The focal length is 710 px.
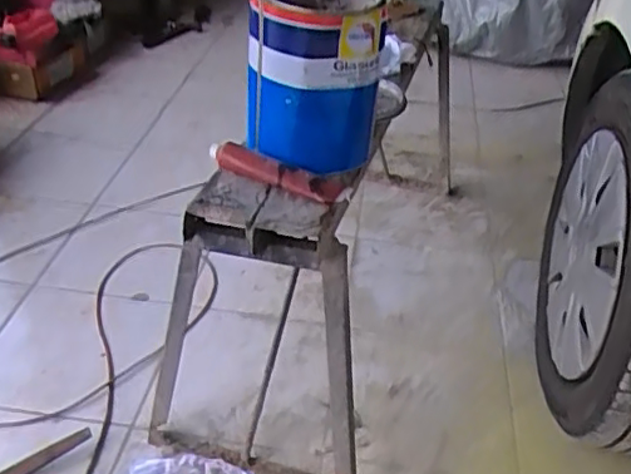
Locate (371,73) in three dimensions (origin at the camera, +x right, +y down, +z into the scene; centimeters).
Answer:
(6.9, -20.1, 88.0)

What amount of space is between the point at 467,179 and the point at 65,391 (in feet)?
3.984

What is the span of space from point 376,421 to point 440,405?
0.403ft

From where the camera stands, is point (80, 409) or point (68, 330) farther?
point (68, 330)

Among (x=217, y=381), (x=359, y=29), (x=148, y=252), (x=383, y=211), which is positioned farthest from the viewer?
(x=383, y=211)

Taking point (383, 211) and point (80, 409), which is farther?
point (383, 211)

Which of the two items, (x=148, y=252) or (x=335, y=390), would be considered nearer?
(x=335, y=390)

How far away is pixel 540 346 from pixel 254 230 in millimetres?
708

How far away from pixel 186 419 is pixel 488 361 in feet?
1.812

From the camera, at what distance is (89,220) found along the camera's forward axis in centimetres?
179.1

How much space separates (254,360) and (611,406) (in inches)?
25.04

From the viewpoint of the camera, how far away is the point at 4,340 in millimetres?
1357

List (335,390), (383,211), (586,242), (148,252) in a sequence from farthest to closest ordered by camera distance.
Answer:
(383,211) → (148,252) → (586,242) → (335,390)

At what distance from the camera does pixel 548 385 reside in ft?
3.936

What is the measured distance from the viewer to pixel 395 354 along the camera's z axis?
136.1 cm

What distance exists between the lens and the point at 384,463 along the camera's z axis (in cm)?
113.8

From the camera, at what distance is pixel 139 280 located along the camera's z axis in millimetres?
1540

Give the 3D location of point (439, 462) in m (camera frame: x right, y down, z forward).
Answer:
(0.198, 0.359, 1.131)

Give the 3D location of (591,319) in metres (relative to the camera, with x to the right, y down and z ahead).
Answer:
(0.401, 0.119, 1.034)

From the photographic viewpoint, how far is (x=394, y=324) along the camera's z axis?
1447 mm

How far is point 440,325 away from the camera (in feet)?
4.632

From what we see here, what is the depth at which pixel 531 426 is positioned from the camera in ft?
3.823

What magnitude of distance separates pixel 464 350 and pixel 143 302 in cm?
63.8
